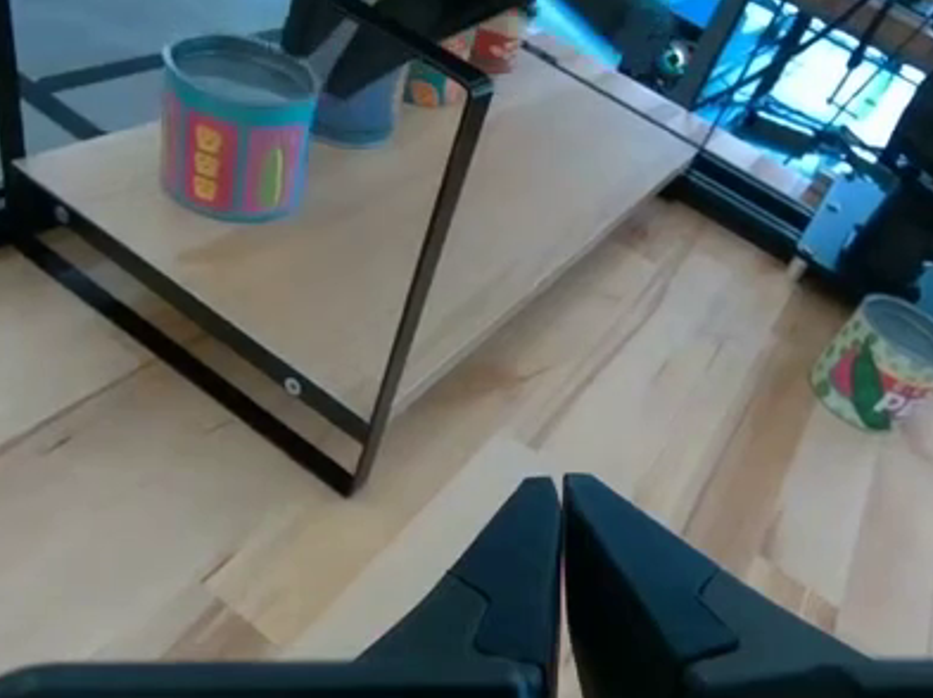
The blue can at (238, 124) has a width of 6.1 centimetres.
